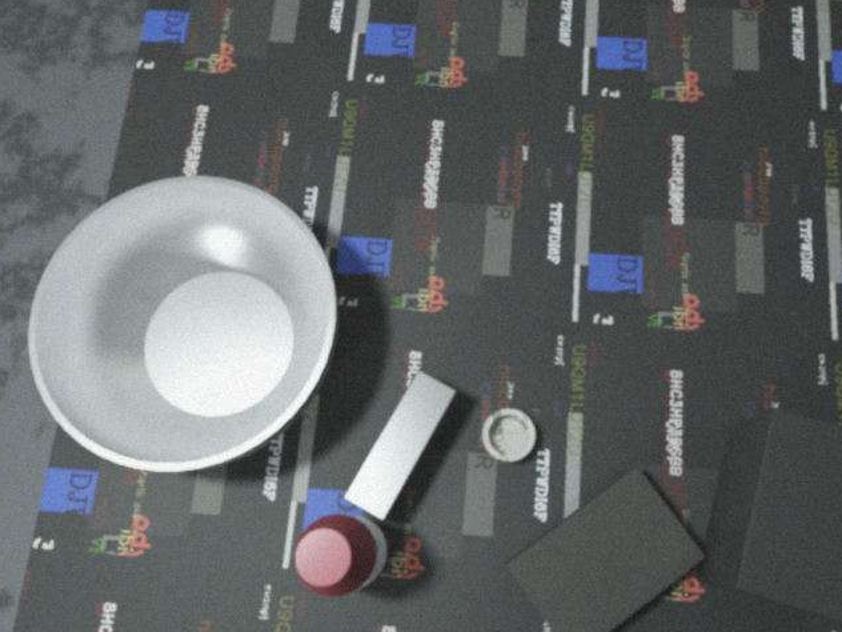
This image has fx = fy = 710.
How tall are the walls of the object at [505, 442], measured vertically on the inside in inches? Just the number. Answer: 0.5
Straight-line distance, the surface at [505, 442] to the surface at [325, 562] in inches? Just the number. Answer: 6.4
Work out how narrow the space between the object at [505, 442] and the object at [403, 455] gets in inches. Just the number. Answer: 1.0
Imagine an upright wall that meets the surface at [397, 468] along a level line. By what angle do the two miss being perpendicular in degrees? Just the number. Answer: 0
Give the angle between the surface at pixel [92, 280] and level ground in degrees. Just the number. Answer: 63
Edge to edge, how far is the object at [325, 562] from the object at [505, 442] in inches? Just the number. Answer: 3.5
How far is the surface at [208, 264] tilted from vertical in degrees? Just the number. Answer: 54
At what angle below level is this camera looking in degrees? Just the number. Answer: 73
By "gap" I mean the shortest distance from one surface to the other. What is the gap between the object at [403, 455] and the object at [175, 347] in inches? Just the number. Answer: 2.0
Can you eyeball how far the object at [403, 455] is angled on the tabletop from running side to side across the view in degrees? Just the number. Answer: 60
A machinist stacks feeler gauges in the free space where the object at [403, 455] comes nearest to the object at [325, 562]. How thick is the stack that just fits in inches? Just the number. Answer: 0.2
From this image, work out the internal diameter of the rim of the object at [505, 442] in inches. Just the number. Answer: 1.1
